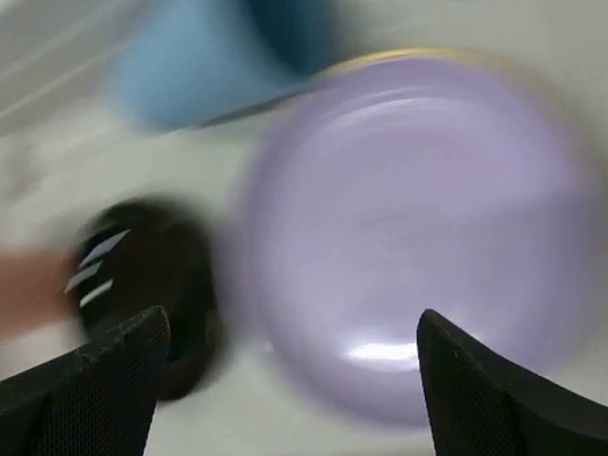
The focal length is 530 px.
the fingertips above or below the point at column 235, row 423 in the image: above
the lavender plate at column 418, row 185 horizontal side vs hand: right
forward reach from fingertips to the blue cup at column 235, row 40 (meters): 0.176
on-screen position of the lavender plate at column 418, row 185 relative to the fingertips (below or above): above
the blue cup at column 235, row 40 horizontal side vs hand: left
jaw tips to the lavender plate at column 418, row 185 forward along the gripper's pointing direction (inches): 6.0
